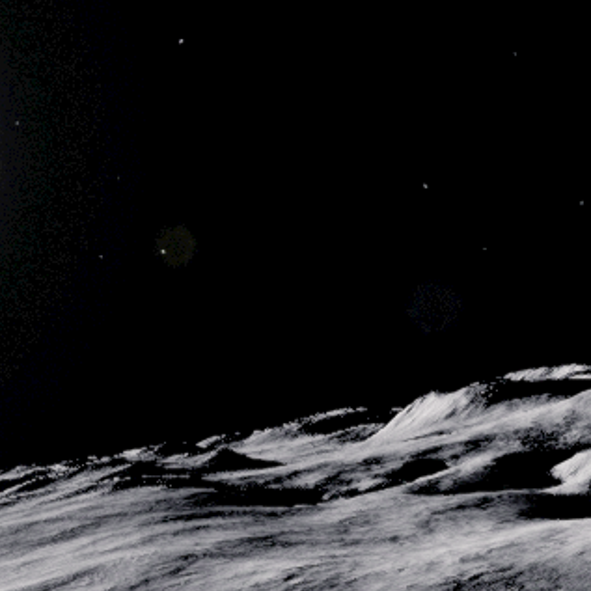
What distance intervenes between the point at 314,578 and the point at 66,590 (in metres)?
33.7

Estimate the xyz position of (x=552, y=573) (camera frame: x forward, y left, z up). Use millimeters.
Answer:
(52022, -21877, -24094)

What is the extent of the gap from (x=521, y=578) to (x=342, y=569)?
20.1 m

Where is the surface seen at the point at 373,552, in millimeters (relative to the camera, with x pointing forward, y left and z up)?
(80029, -10221, -34572)

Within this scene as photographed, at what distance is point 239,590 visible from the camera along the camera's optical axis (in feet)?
203

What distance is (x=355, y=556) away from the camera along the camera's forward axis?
7696 centimetres

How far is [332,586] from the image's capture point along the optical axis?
190ft

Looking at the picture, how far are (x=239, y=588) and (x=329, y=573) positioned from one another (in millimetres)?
9465

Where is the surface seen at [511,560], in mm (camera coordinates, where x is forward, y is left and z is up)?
(57959, -20510, -25648)

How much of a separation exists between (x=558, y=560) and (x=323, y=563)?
1065 inches

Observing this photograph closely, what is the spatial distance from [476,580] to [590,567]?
954 cm

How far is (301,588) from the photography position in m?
58.9

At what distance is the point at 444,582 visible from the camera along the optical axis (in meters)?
53.8

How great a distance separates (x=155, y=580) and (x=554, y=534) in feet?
154

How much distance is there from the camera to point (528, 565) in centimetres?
5507

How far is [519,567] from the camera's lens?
5496 centimetres

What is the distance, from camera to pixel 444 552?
69.5 metres

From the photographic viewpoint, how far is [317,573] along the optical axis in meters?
64.5
